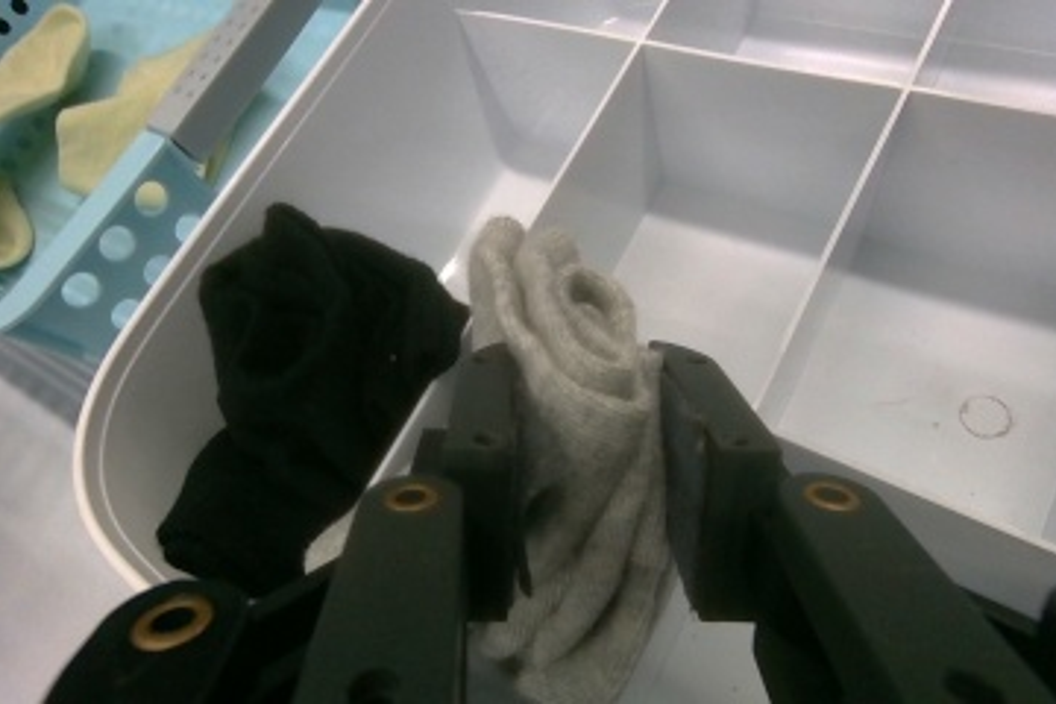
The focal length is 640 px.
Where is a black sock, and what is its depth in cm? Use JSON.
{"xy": [297, 368], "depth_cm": 11.7}
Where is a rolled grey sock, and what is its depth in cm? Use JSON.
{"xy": [570, 338], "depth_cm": 9.9}
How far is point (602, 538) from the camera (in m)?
0.093
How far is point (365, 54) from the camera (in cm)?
16.0
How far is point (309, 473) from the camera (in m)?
0.144
